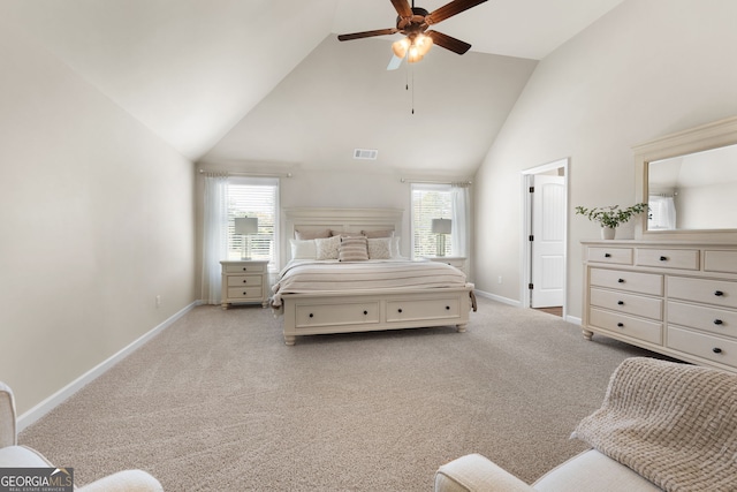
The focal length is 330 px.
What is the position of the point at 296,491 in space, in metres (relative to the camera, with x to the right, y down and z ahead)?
(-0.30, 1.04, 1.39)

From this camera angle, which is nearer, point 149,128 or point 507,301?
point 149,128

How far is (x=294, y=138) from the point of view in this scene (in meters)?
5.12

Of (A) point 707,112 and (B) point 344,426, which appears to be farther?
(A) point 707,112

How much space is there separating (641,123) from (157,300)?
17.7 ft

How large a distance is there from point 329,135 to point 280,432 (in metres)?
4.33

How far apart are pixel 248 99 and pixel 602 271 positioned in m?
4.50

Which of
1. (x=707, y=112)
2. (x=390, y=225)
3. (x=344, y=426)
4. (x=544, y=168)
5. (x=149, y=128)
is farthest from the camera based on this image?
(x=390, y=225)

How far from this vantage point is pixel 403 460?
62.7 inches

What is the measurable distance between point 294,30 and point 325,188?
2.65 metres

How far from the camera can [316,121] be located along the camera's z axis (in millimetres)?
4906

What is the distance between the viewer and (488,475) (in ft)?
2.33

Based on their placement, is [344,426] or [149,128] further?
[149,128]

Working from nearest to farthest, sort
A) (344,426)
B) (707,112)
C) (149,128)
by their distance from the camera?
(344,426) < (707,112) < (149,128)

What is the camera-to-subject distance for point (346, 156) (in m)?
5.50

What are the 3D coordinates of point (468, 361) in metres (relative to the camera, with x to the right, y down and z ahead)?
(0.86, 1.00, 2.84)

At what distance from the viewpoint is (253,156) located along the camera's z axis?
530 centimetres

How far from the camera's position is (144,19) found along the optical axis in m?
2.13

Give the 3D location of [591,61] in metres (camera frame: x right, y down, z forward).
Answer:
(2.53, -2.09, 3.72)

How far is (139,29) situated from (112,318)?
2216mm

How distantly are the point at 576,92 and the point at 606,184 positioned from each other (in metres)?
1.21

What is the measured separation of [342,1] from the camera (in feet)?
10.7

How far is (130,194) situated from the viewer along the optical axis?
10.0 feet
